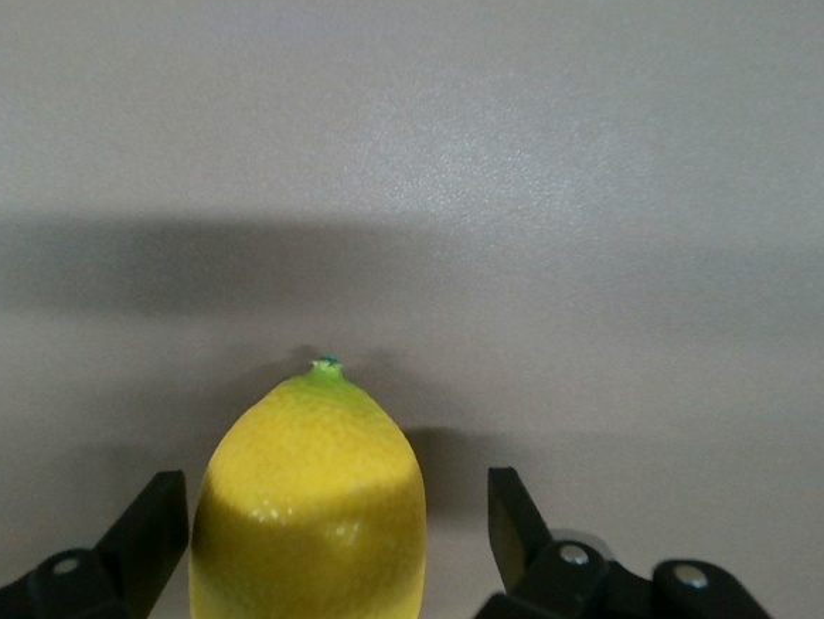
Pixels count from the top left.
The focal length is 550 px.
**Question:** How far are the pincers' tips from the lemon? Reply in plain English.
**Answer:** Roughly 42 mm.

